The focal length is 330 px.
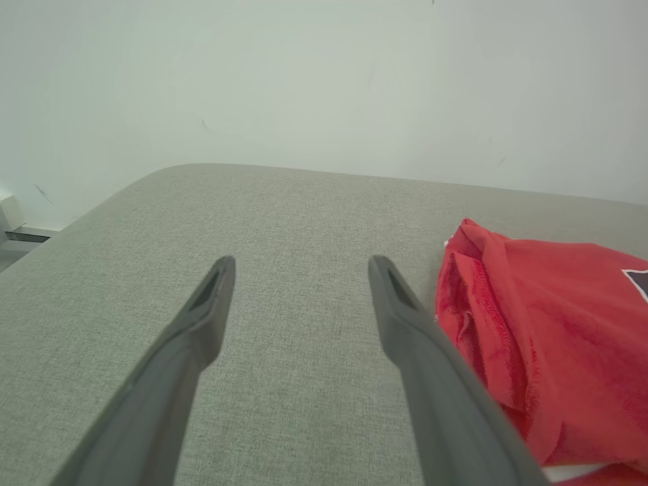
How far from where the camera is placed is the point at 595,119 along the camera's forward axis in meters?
0.61

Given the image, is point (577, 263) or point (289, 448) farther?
point (577, 263)

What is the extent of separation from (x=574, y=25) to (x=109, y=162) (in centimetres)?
92.8

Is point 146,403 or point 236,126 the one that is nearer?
point 146,403

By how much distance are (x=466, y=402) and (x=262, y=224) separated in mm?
299

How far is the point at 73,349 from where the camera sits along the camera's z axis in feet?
0.69

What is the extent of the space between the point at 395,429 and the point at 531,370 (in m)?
0.08

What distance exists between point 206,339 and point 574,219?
47.2cm

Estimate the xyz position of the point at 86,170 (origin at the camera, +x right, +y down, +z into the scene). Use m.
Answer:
(-0.560, -0.173, 0.726)

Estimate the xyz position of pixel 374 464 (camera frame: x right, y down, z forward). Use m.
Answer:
(0.028, 0.122, 0.175)

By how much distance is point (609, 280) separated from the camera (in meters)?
0.24

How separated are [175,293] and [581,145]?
0.75m

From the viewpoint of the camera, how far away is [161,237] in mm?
322

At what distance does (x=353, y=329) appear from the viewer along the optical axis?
238 mm

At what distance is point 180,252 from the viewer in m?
0.30

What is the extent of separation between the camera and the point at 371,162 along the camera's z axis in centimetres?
68.3

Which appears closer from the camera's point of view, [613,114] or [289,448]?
[289,448]

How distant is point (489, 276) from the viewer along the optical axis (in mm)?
228

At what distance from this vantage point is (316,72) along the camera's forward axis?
609mm

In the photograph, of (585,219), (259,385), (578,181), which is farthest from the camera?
(578,181)

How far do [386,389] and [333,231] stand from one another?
171 millimetres

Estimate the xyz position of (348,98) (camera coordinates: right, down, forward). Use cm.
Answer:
(4.5, -27.2, 62.7)

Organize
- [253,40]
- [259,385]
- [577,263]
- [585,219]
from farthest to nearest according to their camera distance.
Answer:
[253,40] → [585,219] → [577,263] → [259,385]
